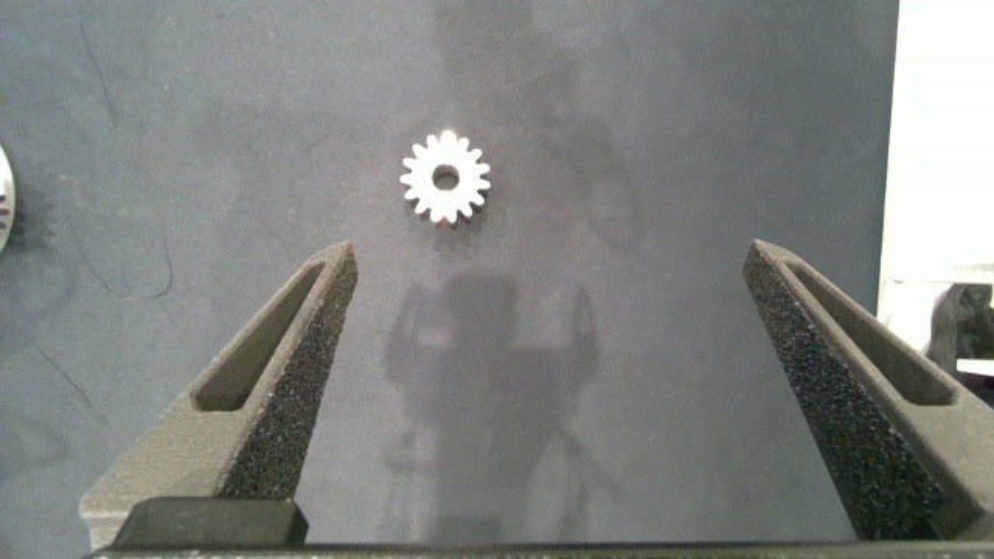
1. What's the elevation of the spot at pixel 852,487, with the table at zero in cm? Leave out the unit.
23.6
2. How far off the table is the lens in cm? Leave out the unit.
31.5
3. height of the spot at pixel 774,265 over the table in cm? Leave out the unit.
21.0
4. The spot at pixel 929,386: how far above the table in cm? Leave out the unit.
24.1
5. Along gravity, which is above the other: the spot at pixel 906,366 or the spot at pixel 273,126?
spot at pixel 906,366
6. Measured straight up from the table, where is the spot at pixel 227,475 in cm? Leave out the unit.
24.5
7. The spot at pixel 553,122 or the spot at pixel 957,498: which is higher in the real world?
spot at pixel 957,498
